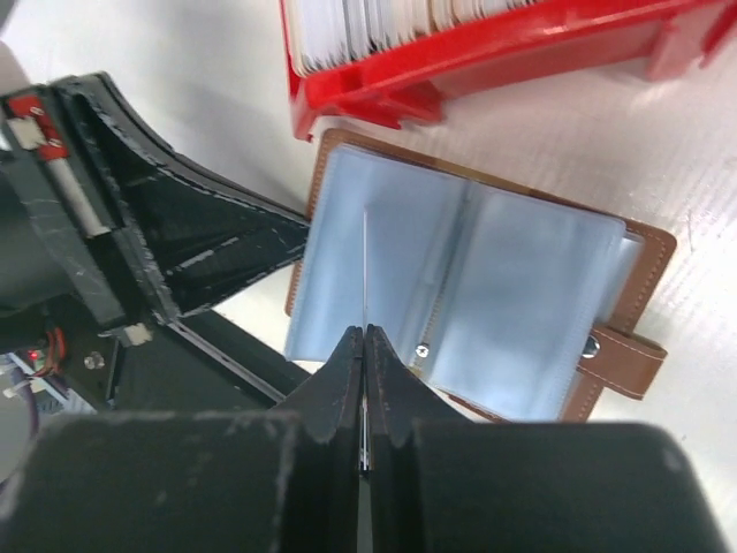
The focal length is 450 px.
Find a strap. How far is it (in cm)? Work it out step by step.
Position in the image: (625, 365)
Opposite edges: (609, 387), (632, 336)
Span in pixels = √((632 − 609)² + (387 − 336)²) = 56 px
Physical span ≈ 2.3 cm
Distance from the camera = focal length × physical span ÷ span in pixels = 450 × 2.3 ÷ 56 = 18.5 cm
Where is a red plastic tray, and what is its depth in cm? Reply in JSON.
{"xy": [397, 85], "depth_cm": 13.1}
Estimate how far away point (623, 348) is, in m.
0.180
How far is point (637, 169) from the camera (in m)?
0.171
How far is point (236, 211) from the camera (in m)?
0.205
